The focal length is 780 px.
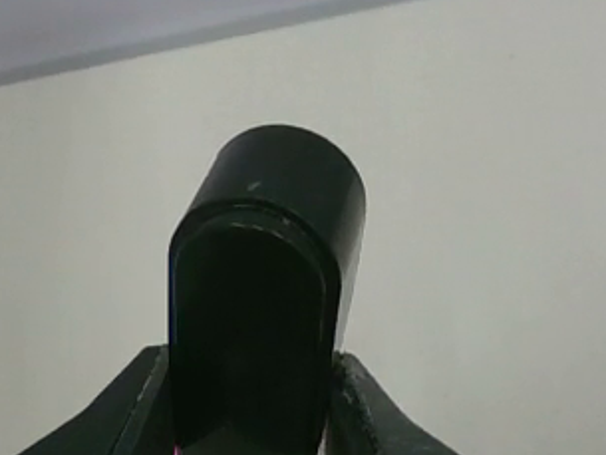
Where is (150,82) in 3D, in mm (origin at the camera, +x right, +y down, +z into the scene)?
(-103, -97, 520)

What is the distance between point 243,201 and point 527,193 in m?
0.329

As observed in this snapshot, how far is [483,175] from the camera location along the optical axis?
1.418 ft

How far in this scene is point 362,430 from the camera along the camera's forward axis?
10.2cm

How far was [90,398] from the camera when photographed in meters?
0.384

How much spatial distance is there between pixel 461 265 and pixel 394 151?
8.6 cm

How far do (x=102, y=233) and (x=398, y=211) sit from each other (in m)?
0.170

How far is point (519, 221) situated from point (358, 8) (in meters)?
0.214

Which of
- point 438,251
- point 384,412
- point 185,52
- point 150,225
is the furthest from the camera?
point 185,52

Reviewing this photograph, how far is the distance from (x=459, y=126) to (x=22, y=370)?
10.99 inches

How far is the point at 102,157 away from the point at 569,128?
0.907 ft

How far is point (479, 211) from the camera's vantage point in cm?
41.9

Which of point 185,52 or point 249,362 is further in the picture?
point 185,52

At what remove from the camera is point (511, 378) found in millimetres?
360

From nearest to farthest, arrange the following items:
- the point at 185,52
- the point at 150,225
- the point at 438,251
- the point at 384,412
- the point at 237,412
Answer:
the point at 384,412, the point at 237,412, the point at 438,251, the point at 150,225, the point at 185,52

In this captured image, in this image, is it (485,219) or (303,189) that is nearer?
(303,189)

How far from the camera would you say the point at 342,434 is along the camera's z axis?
11.5 cm

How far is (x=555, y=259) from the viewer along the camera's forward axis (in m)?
0.396

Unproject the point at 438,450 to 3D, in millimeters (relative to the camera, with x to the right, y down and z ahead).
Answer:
(17, 28, 96)

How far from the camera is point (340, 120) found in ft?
1.552

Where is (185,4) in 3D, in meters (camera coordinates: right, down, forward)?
(-0.083, -0.155, 0.549)

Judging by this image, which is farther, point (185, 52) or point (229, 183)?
point (185, 52)

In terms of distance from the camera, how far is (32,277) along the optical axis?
43.7cm
